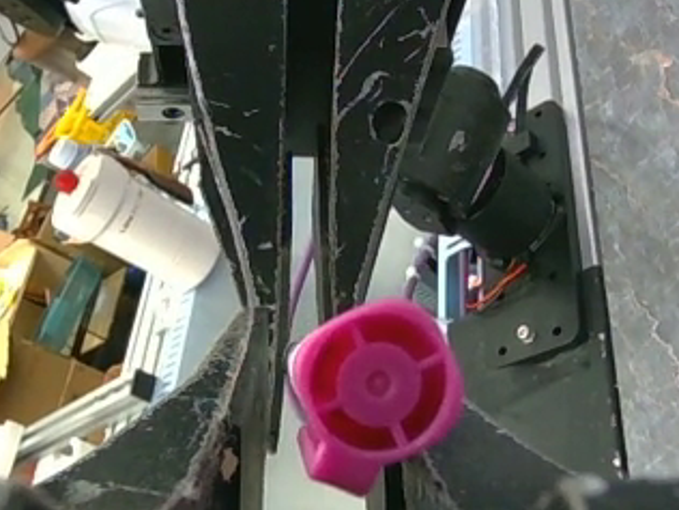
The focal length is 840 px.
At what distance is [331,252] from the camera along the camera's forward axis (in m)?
0.18

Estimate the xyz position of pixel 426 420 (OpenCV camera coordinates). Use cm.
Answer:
(0.7, 1.2, 6.4)

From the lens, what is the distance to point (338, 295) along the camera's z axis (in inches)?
7.14

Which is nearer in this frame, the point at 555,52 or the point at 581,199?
the point at 581,199

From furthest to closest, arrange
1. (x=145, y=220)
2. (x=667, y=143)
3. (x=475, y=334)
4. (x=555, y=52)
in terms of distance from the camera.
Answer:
(x=145, y=220) > (x=555, y=52) > (x=475, y=334) > (x=667, y=143)

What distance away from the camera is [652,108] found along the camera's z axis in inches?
21.34

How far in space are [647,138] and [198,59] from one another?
439 mm

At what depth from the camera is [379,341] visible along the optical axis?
62 millimetres

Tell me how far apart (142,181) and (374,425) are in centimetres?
80.6

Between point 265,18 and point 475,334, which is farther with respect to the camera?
point 475,334

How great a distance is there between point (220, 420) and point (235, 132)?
0.255ft

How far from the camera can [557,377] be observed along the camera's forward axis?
1.636 ft

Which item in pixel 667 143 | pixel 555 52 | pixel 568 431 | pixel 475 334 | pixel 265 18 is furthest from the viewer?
pixel 555 52

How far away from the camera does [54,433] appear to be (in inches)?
38.29

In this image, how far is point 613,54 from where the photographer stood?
0.59 m

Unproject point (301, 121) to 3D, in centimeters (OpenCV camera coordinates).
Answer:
(-0.9, -3.1, 19.3)

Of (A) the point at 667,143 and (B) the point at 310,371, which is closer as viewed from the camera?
(B) the point at 310,371

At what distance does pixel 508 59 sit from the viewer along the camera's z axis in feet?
2.23

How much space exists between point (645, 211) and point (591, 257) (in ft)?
0.14

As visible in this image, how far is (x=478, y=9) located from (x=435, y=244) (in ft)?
0.79

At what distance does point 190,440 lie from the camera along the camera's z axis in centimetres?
9.5

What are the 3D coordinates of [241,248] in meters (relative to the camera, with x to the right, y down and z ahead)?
(-0.021, -0.001, 0.177)

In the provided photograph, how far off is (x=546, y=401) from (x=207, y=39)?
1.290 ft
